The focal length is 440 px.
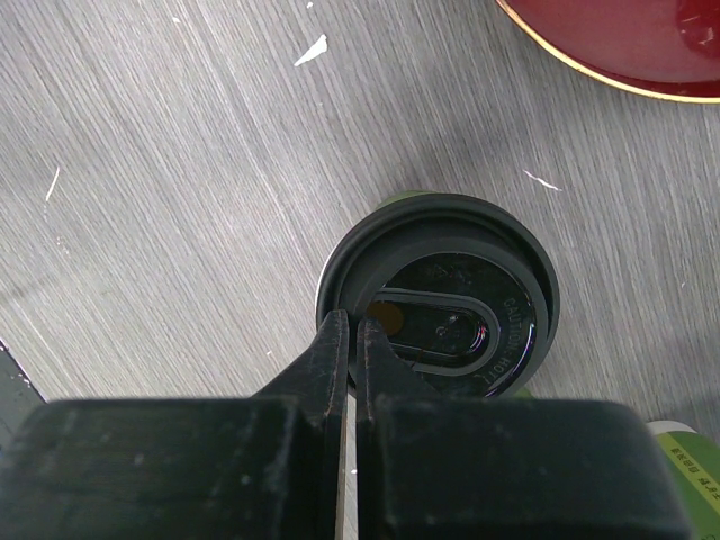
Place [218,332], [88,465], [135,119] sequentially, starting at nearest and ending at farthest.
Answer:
[88,465] < [135,119] < [218,332]

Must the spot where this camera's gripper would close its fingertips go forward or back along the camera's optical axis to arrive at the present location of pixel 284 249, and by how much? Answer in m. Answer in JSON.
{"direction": "forward", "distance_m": 0.124}

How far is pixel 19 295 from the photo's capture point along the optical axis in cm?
29.3

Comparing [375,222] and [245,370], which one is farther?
[245,370]

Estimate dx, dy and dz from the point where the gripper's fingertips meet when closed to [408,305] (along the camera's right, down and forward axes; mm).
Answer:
(19, -6, -2)

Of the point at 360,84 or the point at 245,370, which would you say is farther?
the point at 245,370

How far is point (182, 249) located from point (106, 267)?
0.054m

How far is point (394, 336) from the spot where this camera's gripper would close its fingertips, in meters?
0.015

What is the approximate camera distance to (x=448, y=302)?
0.471ft

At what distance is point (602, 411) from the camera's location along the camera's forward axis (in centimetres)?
3.4

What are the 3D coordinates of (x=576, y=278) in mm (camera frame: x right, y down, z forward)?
(132, 6, 270)

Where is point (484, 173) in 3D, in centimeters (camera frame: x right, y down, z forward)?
(7.0, -5.5, 25.3)

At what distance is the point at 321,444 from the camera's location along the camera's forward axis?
4.9 cm

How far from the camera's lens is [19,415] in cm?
32.4

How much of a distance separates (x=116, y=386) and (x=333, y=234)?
195 mm

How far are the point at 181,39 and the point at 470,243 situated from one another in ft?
0.664

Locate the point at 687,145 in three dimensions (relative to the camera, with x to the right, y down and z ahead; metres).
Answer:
(0.182, -0.069, 0.243)

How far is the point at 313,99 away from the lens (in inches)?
9.62

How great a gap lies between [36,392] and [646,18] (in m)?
0.449

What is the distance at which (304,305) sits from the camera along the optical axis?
0.285 m

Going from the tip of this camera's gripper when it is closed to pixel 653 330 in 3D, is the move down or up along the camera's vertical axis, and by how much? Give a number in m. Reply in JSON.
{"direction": "down", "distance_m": 0.021}

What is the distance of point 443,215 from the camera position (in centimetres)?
14.8

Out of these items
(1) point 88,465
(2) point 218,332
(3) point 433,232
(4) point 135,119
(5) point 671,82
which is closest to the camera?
(1) point 88,465

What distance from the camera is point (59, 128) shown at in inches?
10.08

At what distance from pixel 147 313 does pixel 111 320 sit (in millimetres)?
27

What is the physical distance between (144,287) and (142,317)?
0.023 m

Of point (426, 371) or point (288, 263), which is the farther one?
point (288, 263)
